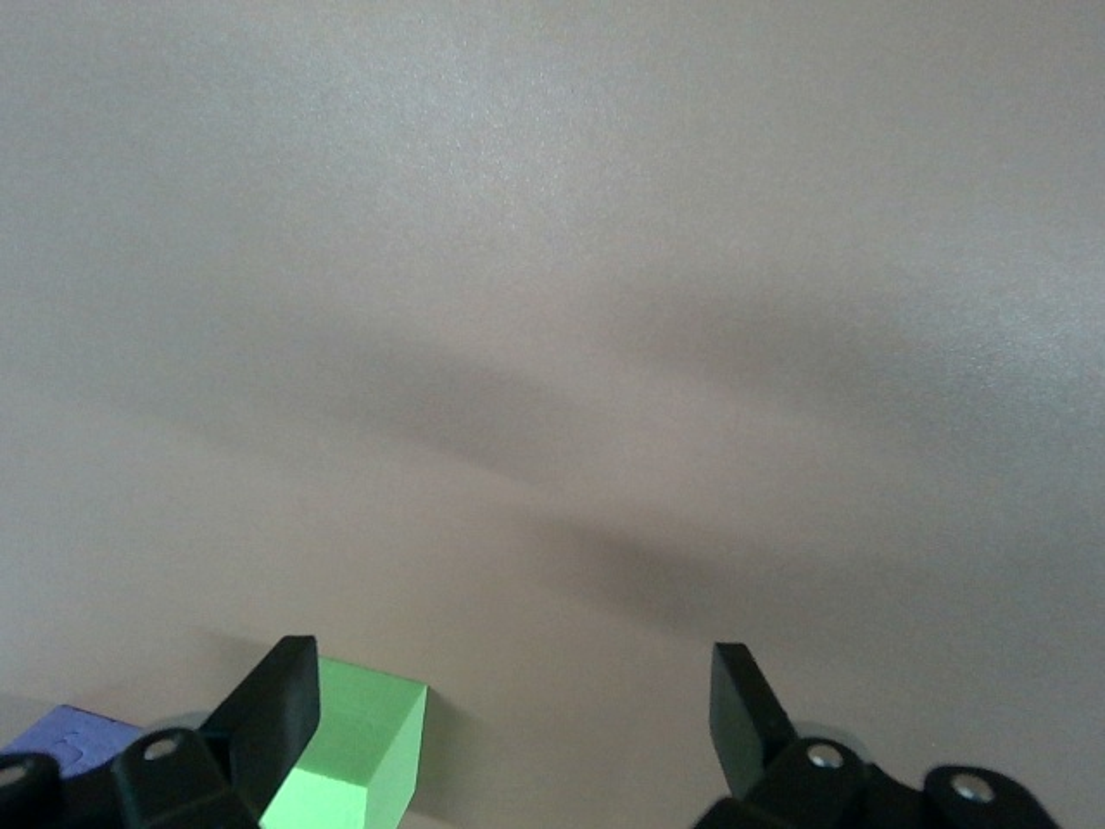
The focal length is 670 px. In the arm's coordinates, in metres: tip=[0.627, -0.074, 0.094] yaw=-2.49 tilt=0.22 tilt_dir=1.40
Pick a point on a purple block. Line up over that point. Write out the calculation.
Purple block: pixel (69, 734)
Going straight down, the gripper lands at: (572, 522)
Gap right in the image ~ -0.247 m
Gap up in the image ~ -0.120 m
Image right, in the arm's axes = (cos(yaw), sin(yaw)) = (cos(-2.49), sin(-2.49)) = (-0.795, -0.606)
Image up, in the arm's axes = (-sin(yaw), cos(yaw)) = (0.606, -0.795)
Move = gap right * image right + gap up * image up = -0.247 * (-0.795, -0.606) + (-0.120) * (0.606, -0.795) = (0.124, 0.245) m
Target = tip + move = (0.627, -0.074) + (0.124, 0.245) = (0.751, 0.171) m
Length of the move = sqrt(0.124**2 + 0.245**2) = 0.275 m
Lined up before moving (within 0.02 m)? 0.275 >= 0.02, so no
